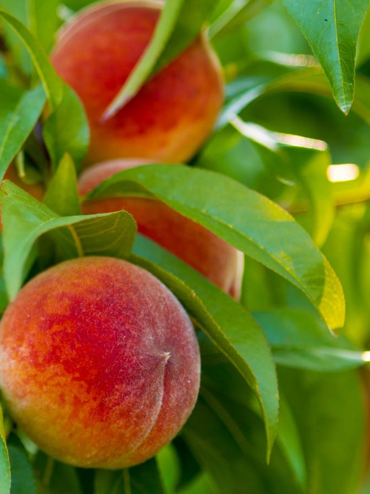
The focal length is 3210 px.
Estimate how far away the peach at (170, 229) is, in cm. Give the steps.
Edge pixels: (80, 174), (244, 267)
True span ≈ 7.2 cm
Apparent span = √((244 - 80)² + (267 - 174)²) = 189 px
Distance from the camera = focal length · true span / apparent span = 3210 · 7.2 / 189 = 122.3 cm
